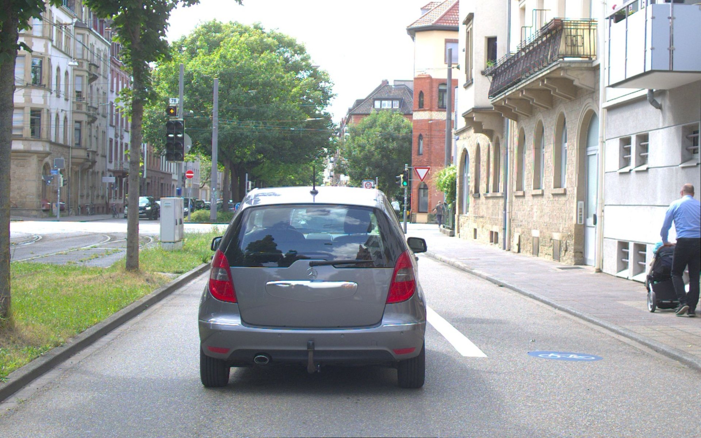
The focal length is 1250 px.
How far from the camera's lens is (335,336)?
9.10 meters

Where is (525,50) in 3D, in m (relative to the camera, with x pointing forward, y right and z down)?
(38.91, 5.51, -5.07)

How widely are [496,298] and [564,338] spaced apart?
6.13m

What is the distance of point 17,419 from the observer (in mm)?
8401

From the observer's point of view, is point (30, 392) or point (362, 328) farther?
point (30, 392)

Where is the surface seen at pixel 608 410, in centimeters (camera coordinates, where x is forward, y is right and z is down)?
(935, 195, 145)

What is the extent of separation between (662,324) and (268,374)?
8.11 meters

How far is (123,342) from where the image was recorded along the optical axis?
12966mm

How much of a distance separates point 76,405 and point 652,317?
9.96 metres

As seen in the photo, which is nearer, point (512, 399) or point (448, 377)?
point (512, 399)

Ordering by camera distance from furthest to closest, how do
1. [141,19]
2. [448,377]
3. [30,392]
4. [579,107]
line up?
1. [579,107]
2. [141,19]
3. [448,377]
4. [30,392]

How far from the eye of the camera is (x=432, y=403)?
30.2 feet

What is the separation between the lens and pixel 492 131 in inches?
1712

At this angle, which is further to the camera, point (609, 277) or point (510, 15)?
point (510, 15)

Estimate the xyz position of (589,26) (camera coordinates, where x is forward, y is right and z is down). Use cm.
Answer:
(2748, 529, -412)

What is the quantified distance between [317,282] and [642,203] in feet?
53.4

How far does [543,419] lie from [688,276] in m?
8.82

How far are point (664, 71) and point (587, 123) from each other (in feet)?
33.8

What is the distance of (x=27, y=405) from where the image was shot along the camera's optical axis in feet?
29.7

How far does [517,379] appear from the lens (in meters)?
10.8

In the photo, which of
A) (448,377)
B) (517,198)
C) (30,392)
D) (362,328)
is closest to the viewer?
(362,328)

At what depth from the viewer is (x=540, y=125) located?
35.9 meters

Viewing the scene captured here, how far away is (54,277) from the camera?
21.6 meters
